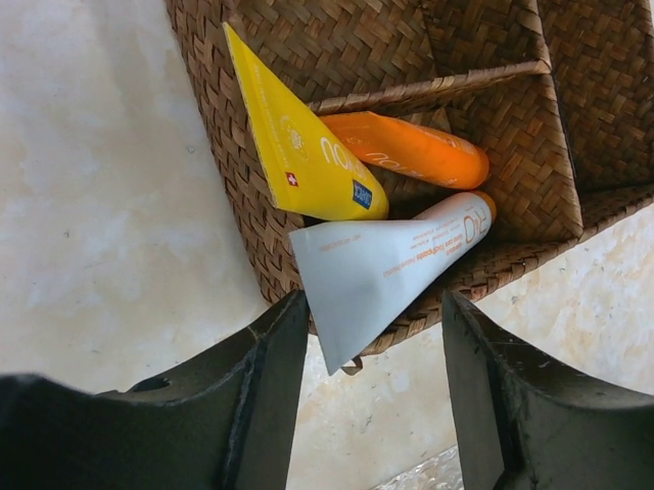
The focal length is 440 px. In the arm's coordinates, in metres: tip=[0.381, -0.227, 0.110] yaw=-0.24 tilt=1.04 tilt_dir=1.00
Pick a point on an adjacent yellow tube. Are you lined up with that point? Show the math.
Adjacent yellow tube: pixel (301, 143)
Spot straight below the gripper: (372, 302)
Offset right in the image ≈ -0.033 m
Offset up in the image ≈ 0.044 m
Image right, in the arm's axes = (cos(yaw), sin(yaw)) = (cos(-0.24), sin(-0.24)) = (0.971, -0.238)
Image up, in the arm's axes = (-sin(yaw), cos(yaw)) = (0.238, 0.971)
Move = offset right × image right + offset up × image up = -0.033 × (0.971, -0.238) + 0.044 × (0.238, 0.971) = (-0.022, 0.051) m
Goal = tip + move = (0.381, -0.227) + (-0.022, 0.051) = (0.359, -0.176) m
Distance to move = √((-0.022)² + 0.051²) = 0.056 m
Lined up (within 0.02 m)? 0.056 ≥ 0.02, so no
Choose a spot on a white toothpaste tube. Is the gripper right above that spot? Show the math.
White toothpaste tube: pixel (383, 265)
Spot straight below the gripper: (372, 302)
Offset right in the image ≈ 0.006 m
Offset up in the image ≈ 0.013 m
Image right, in the arm's axes = (cos(yaw), sin(yaw)) = (cos(-0.24), sin(-0.24)) = (0.971, -0.238)
Image up, in the arm's axes = (-sin(yaw), cos(yaw)) = (0.238, 0.971)
Move = offset right × image right + offset up × image up = 0.006 × (0.971, -0.238) + 0.013 × (0.238, 0.971) = (0.009, 0.011) m
Goal = tip + move = (0.381, -0.227) + (0.009, 0.011) = (0.390, -0.216) m
Distance to move = √(0.009² + 0.011²) = 0.014 m
Lined up (within 0.02 m)? 0.014 < 0.02, so yes
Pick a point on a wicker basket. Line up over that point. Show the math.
Wicker basket: pixel (240, 214)
Spot straight below the gripper: (372, 302)
Offset right in the image ≈ -0.029 m
Offset up in the image ≈ 0.038 m
Image right, in the arm's axes = (cos(yaw), sin(yaw)) = (cos(-0.24), sin(-0.24)) = (0.971, -0.238)
Image up, in the arm's axes = (-sin(yaw), cos(yaw)) = (0.238, 0.971)
Move = offset right × image right + offset up × image up = -0.029 × (0.971, -0.238) + 0.038 × (0.238, 0.971) = (-0.019, 0.044) m
Goal = tip + move = (0.381, -0.227) + (-0.019, 0.044) = (0.362, -0.183) m
Distance to move = √((-0.019)² + 0.044²) = 0.048 m
Lined up before moving (within 0.02 m)? 0.048 ≥ 0.02, so no
